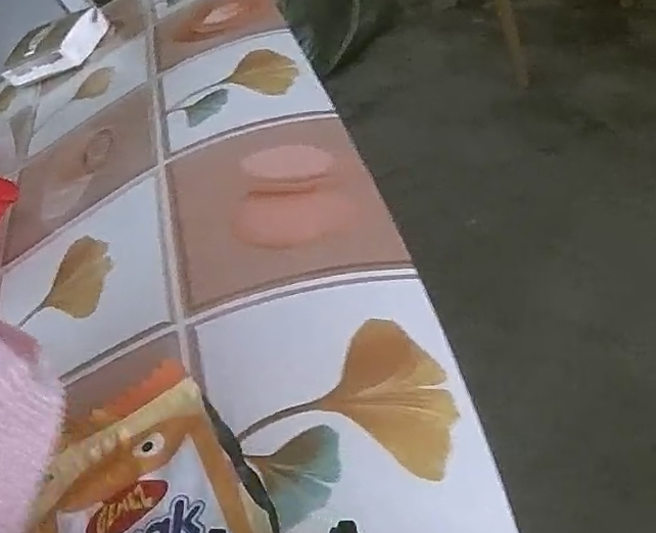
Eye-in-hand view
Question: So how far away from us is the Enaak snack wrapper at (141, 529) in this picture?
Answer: roughly 13.2 cm

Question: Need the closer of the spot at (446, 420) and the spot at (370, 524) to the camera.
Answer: the spot at (370, 524)

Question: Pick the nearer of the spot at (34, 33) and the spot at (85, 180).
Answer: the spot at (85, 180)

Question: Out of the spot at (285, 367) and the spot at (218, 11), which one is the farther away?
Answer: the spot at (218, 11)

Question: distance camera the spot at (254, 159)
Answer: roughly 25.1 cm

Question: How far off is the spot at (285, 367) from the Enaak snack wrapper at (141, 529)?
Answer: roughly 6.3 cm

